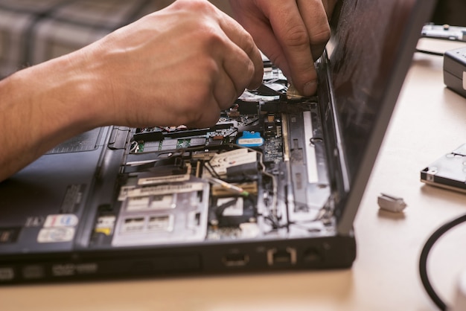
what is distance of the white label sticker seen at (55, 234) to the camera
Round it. 0.51 m or so.
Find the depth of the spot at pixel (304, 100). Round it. I'd estimate 0.64 m.
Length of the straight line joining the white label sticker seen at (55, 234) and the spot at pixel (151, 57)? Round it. Straight line: 0.13 m.
